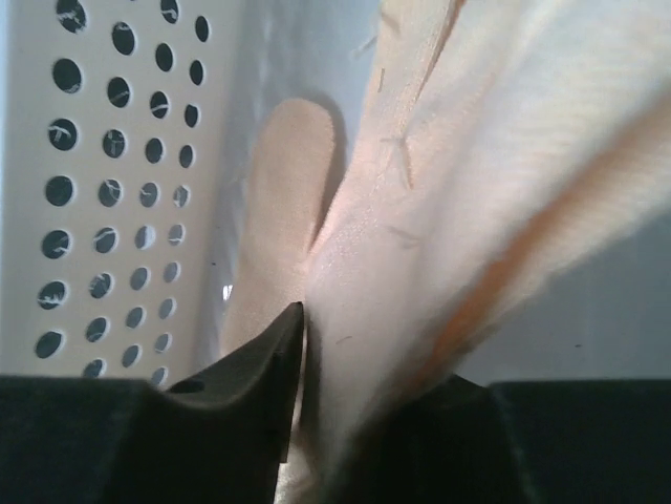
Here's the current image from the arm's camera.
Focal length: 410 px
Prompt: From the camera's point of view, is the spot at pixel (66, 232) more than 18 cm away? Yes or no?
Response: no

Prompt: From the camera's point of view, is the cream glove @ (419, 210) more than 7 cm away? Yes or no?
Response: yes

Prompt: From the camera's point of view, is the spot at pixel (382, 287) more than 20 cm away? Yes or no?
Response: no

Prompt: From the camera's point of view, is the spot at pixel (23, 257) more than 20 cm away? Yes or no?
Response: no

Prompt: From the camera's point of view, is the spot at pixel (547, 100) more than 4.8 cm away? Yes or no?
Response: yes

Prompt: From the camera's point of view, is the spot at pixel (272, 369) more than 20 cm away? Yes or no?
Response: no

